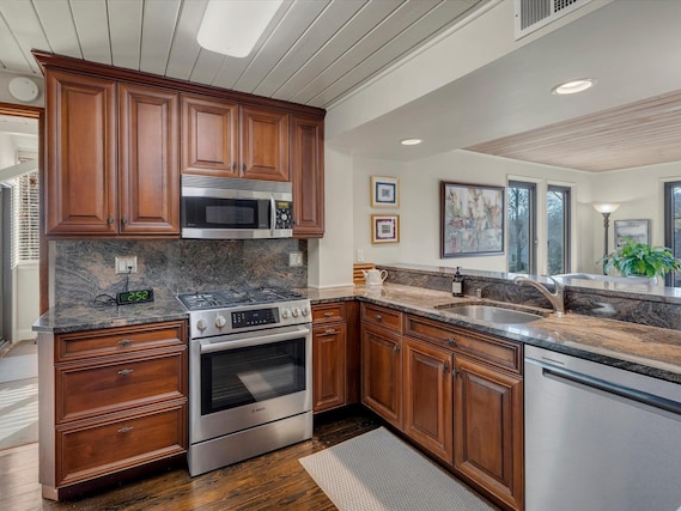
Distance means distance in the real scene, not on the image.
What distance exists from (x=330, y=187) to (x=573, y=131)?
7.99ft

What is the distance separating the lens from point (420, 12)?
167 centimetres

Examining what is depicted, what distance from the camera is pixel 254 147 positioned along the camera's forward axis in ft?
8.96

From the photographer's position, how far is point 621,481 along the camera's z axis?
1359 mm

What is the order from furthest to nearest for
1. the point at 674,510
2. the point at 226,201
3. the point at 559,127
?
the point at 559,127 → the point at 226,201 → the point at 674,510

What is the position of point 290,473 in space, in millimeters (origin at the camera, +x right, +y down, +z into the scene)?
(-292, 1259, 2163)

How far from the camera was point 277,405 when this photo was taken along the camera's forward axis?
239cm

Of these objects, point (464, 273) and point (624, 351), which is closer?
point (624, 351)

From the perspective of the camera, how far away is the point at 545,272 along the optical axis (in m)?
5.31

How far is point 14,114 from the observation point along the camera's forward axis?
242 cm

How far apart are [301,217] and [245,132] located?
2.42 ft

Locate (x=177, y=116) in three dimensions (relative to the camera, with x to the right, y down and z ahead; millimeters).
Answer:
(-1074, -914, 2452)

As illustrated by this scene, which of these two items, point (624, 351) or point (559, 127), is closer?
point (624, 351)

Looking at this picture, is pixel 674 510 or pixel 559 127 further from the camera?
pixel 559 127

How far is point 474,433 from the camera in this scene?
6.27ft

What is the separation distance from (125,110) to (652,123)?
4303mm

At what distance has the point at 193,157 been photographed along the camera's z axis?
8.23 feet

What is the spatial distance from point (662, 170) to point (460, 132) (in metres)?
4.44

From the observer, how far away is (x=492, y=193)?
462cm

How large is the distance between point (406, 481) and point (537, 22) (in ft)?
7.37

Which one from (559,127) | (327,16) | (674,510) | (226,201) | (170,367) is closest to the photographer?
(674,510)

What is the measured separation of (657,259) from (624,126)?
1.96 metres

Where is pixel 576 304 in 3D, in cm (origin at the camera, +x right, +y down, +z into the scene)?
(127, 27, 205)
